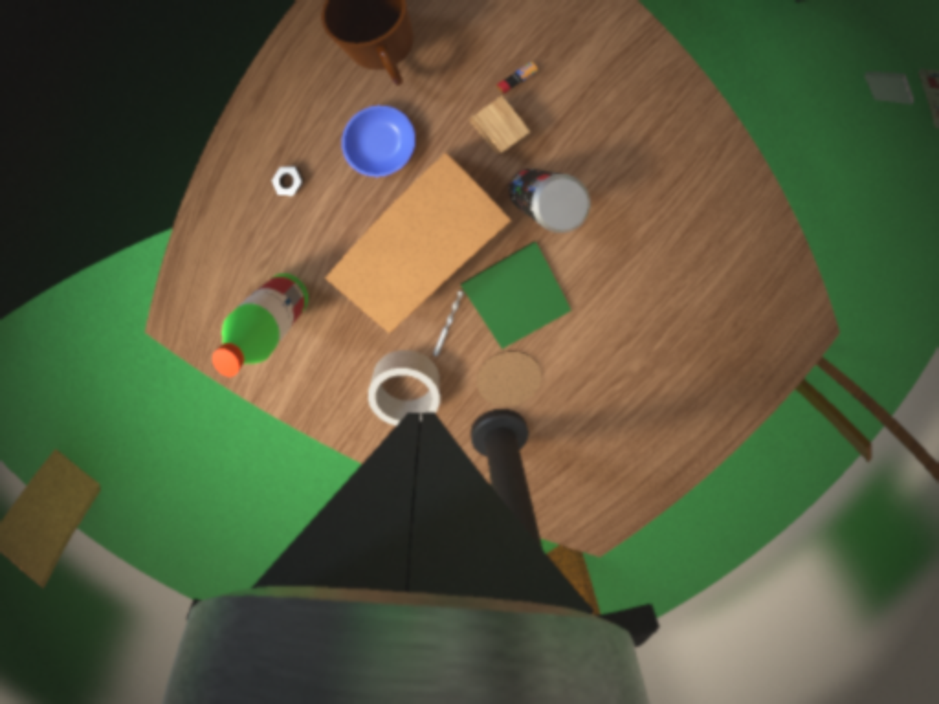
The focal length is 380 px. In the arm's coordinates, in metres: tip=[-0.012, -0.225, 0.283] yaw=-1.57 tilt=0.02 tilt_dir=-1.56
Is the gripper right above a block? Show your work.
Block: pixel (499, 125)
Where the gripper would land: (435, 229)
Offset right in the picture ≈ 0.066 m
Offset up in the picture ≈ 0.105 m
Picture right, in the arm's axes = (cos(yaw), sin(yaw)) = (cos(-1.57), sin(-1.57)) = (0.001, -1.000)
Picture up, in the arm's axes = (-sin(yaw), cos(yaw)) = (1.000, 0.001)
Move = offset right × picture right + offset up × picture up = 0.066 × (0.001, -1.000) + 0.105 × (1.000, 0.001) = (0.105, -0.066) m
Goal = tip + move = (-0.012, -0.225) + (0.105, -0.066) = (0.093, -0.291) m
Distance to move = √(0.105² + (-0.066)²) = 0.124 m
Lined up (within 0.02 m)? 0.124 ≥ 0.02, so no
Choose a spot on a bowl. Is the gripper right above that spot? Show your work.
Bowl: pixel (378, 142)
Where the gripper would land: (435, 229)
Offset right in the picture ≈ -0.064 m
Offset up in the picture ≈ 0.094 m
Picture right, in the arm's axes = (cos(yaw), sin(yaw)) = (cos(-1.57), sin(-1.57)) = (0.001, -1.000)
Picture up, in the arm's axes = (-sin(yaw), cos(yaw)) = (1.000, 0.001)
Move = offset right × picture right + offset up × picture up = -0.064 × (0.001, -1.000) + 0.094 × (1.000, 0.001) = (0.094, 0.064) m
Goal = tip + move = (-0.012, -0.225) + (0.094, 0.064) = (0.082, -0.161) m
Distance to move = √(0.094² + 0.064²) = 0.114 m
Lined up (within 0.02 m)? 0.114 ≥ 0.02, so no
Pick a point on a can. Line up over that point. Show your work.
Can: pixel (551, 198)
Where the gripper would land: (435, 229)
Offset right in the picture ≈ 0.098 m
Offset up in the picture ≈ 0.037 m
Picture right, in the arm's axes = (cos(yaw), sin(yaw)) = (cos(-1.57), sin(-1.57)) = (0.001, -1.000)
Picture up, in the arm's axes = (-sin(yaw), cos(yaw)) = (1.000, 0.001)
Move = offset right × picture right + offset up × picture up = 0.098 × (0.001, -1.000) + 0.037 × (1.000, 0.001) = (0.037, -0.098) m
Goal = tip + move = (-0.012, -0.225) + (0.037, -0.098) = (0.025, -0.323) m
Distance to move = √(0.037² + (-0.098)²) = 0.105 m
Lined up before the move (within 0.02 m)? 0.105 ≥ 0.02, so no
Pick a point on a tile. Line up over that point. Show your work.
Tile: pixel (516, 296)
Where the gripper would land: (435, 229)
Offset right in the picture ≈ 0.096 m
Offset up in the picture ≈ -0.100 m
Picture right, in the arm's axes = (cos(yaw), sin(yaw)) = (cos(-1.57), sin(-1.57)) = (0.001, -1.000)
Picture up, in the arm's axes = (-sin(yaw), cos(yaw)) = (1.000, 0.001)
Move = offset right × picture right + offset up × picture up = 0.096 × (0.001, -1.000) + (-0.100) × (1.000, 0.001) = (-0.100, -0.096) m
Goal = tip + move = (-0.012, -0.225) + (-0.100, -0.096) = (-0.112, -0.321) m
Distance to move = √((-0.100)² + (-0.096)²) = 0.139 m
Lined up before the move (within 0.02 m)? 0.139 ≥ 0.02, so no
